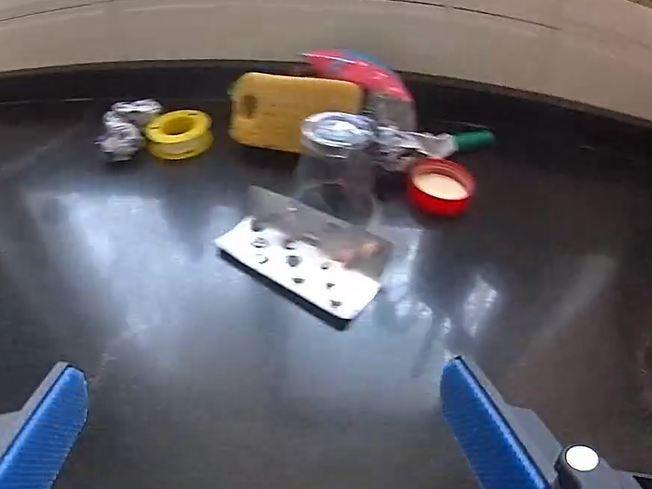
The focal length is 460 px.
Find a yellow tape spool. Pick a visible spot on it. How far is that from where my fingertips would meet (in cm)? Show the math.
Where the fingertips would meet: pixel (269, 368), depth: about 12.9 cm
Yellow tape spool: pixel (178, 134), depth: about 42.2 cm
Ahead = object depth - fingertip depth = 42.2 - 12.9 = 29.3 cm
Right of the fingertips: about -8.3 cm
Down from the fingertips: about -13.7 cm
Total distance = sqrt(ahead^2 + right^2 + down^2) = sqrt(29.3^2 + (-8.3)^2 + (-13.7)^2) = 33.4 cm
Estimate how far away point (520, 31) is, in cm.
35.0
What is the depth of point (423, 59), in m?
0.400
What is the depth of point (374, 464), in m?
0.212
